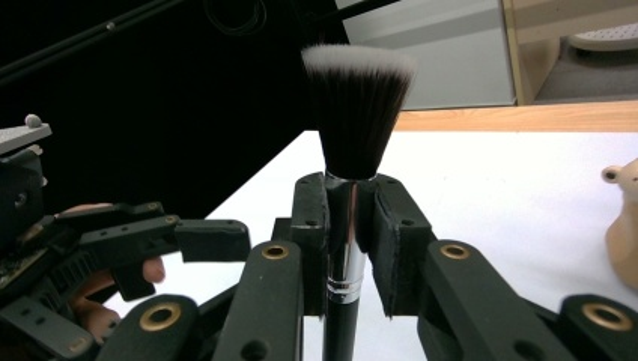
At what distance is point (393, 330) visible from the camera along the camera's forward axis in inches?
10.36

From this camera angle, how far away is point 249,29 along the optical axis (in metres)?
1.413

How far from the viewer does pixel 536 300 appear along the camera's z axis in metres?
0.235

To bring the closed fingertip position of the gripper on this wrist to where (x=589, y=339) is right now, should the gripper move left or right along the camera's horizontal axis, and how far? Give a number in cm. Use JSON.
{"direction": "right", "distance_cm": 3.2}

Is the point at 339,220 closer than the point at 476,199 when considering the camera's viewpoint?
Yes

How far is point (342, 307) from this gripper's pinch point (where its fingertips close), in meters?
0.037

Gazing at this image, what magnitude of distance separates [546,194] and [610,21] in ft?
3.995

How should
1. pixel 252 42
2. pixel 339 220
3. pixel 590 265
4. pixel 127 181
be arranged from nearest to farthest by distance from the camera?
pixel 339 220, pixel 590 265, pixel 127 181, pixel 252 42

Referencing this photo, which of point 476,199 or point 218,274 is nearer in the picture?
point 476,199

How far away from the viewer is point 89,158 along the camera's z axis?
101.5 cm

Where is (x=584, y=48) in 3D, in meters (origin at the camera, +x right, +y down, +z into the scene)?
(1.263, -0.624, 1.540)

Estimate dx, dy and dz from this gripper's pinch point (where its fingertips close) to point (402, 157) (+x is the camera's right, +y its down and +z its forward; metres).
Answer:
(0.109, -0.039, 0.346)

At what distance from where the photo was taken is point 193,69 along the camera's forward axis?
1.255 meters

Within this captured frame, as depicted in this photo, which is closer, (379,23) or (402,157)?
(402,157)

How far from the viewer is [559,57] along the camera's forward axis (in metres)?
1.688

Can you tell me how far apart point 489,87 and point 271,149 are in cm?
102.4

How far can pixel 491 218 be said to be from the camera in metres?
0.309

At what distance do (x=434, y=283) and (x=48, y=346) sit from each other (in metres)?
0.134

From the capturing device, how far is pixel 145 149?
3.723 ft

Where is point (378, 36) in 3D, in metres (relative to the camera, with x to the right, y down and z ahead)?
(0.293, -0.700, 1.589)

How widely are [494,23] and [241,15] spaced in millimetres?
1039

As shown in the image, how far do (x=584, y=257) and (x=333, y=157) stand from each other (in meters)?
0.258

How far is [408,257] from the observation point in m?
0.077

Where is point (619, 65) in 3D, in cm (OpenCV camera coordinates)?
(132.1, -50.5, 142.9)

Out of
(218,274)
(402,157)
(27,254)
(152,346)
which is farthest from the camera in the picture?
(402,157)

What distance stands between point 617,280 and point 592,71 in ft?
5.667

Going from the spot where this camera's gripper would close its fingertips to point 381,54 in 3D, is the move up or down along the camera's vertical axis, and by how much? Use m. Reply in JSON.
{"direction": "up", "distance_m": 0.035}
